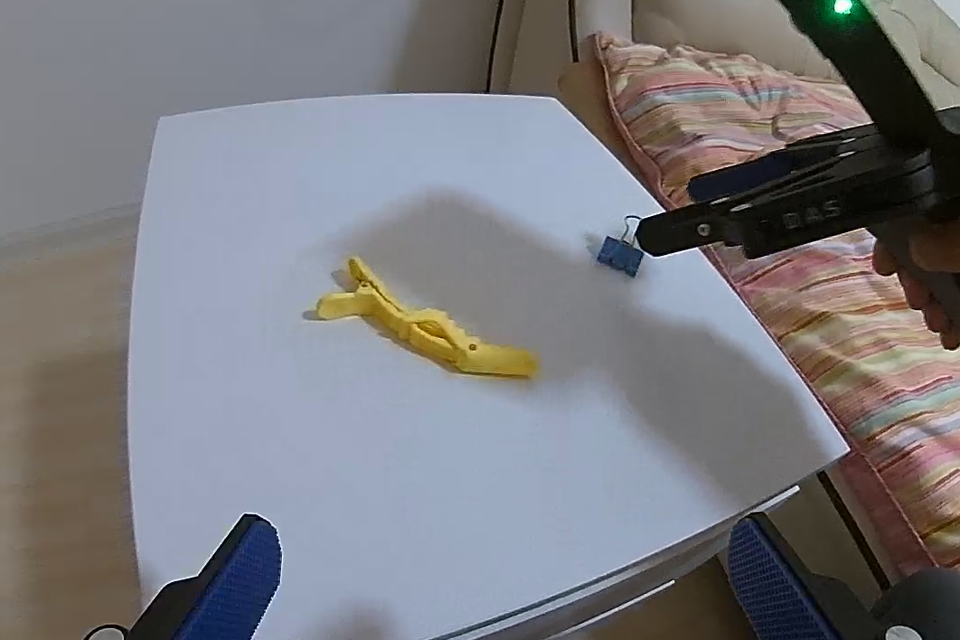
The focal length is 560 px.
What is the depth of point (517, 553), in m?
0.20
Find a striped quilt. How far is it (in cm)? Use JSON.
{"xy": [937, 475], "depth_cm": 38.4}
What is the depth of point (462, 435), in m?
0.23
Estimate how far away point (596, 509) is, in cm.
21.9
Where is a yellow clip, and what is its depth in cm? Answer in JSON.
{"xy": [430, 332], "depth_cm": 24.6}
